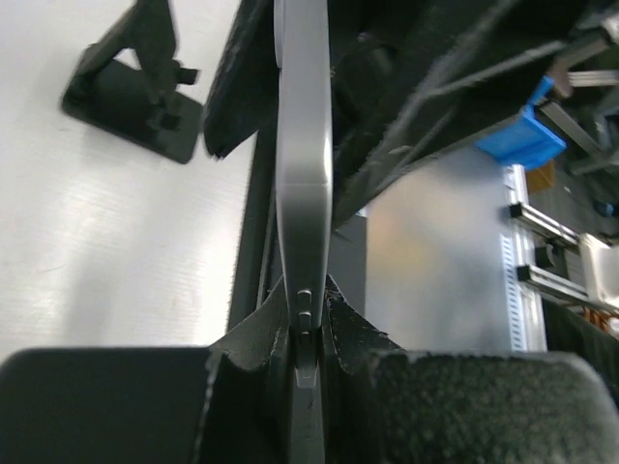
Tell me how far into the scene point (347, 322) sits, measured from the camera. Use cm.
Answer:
9.5 cm
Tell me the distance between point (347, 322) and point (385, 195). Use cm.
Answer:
45.4 cm
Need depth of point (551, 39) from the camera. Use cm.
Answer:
10.6 cm
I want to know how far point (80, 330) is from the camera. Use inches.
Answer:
11.2 in
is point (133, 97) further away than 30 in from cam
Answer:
No
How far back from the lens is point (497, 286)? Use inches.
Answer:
25.9 in
